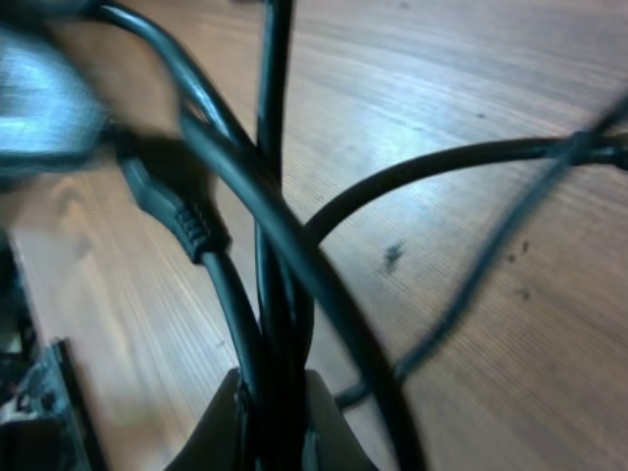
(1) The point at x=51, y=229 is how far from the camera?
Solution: The point at x=51, y=229 sits about 0.682 meters away.
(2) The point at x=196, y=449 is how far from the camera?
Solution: The point at x=196, y=449 sits about 0.059 meters away.
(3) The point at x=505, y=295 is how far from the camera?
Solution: The point at x=505, y=295 sits about 0.256 meters away.
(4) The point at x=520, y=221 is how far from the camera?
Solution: The point at x=520, y=221 sits about 0.261 meters away.
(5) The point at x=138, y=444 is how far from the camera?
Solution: The point at x=138, y=444 sits about 0.423 meters away.
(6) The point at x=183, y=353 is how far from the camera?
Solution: The point at x=183, y=353 sits about 0.411 meters away.
